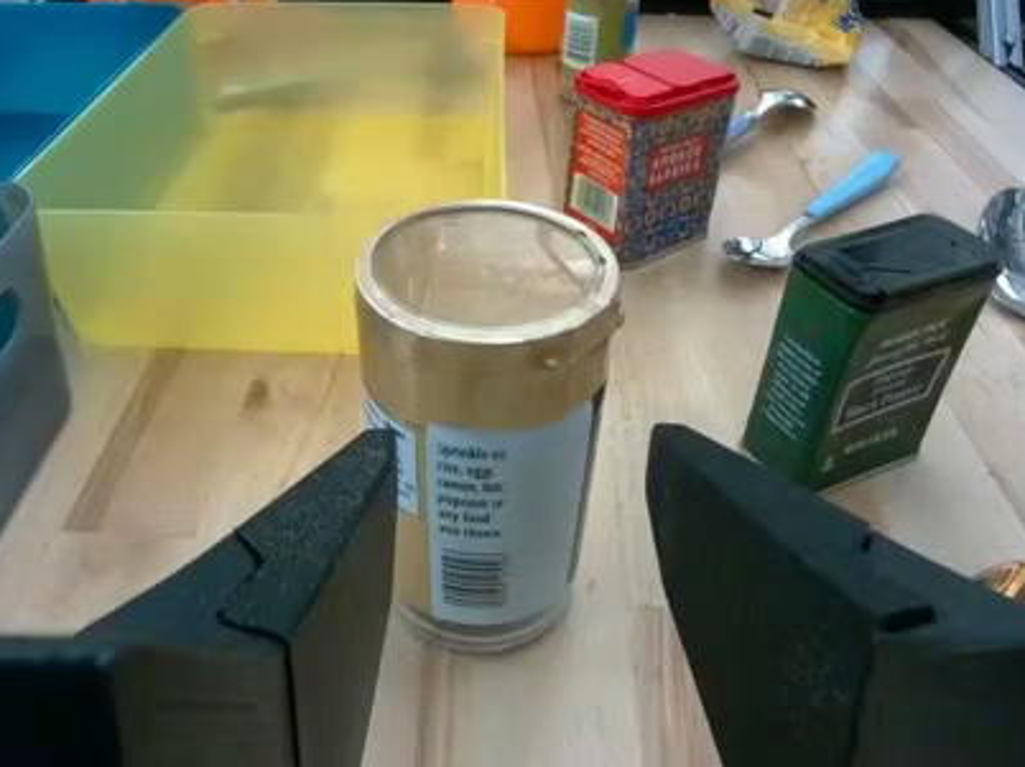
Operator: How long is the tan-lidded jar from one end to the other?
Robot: It comes to about 12.2 cm.
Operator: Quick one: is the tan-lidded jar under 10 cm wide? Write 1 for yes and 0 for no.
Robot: 1
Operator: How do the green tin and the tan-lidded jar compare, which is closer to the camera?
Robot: The tan-lidded jar is nearer the lens.
